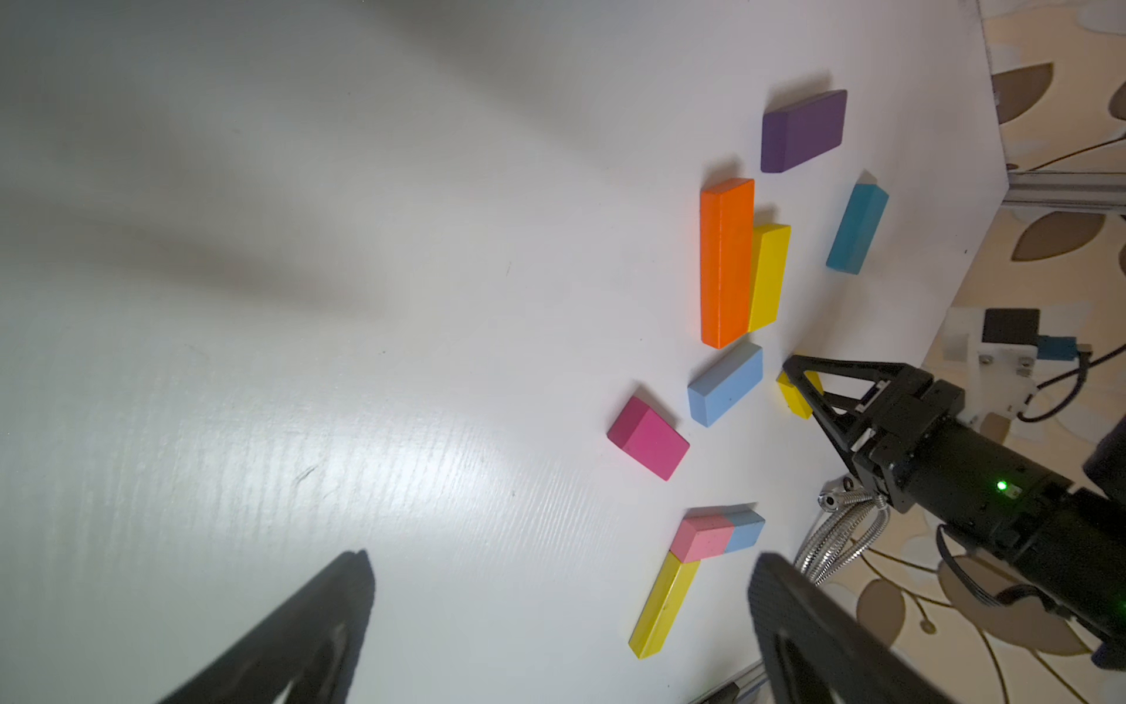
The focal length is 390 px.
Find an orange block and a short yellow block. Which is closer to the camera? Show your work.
Orange block: pixel (729, 199), depth: about 20.7 cm
Short yellow block: pixel (674, 578), depth: about 31.5 cm
Depths: 20.7 < 31.5
Closer: orange block
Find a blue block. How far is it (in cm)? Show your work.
Location: (733, 375)
Edges: (691, 413), (761, 350)
Apparent size = sqrt((761 - 691)^2 + (413 - 350)^2) = 94 px
Real size: about 6.4 cm
Distance from the camera = focal length * real size / apparent size = 390 * 6.4 / 94 = 26.6 cm
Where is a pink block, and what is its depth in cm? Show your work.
Location: (639, 433)
Edges: (635, 458), (663, 419)
Apparent size = sqrt((663 - 635)^2 + (458 - 419)^2) = 48 px
Real size: about 2.7 cm
Distance from the camera = focal length * real size / apparent size = 390 * 2.7 / 48 = 21.9 cm
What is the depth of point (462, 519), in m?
0.195
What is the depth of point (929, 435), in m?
0.273
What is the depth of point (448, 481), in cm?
18.3
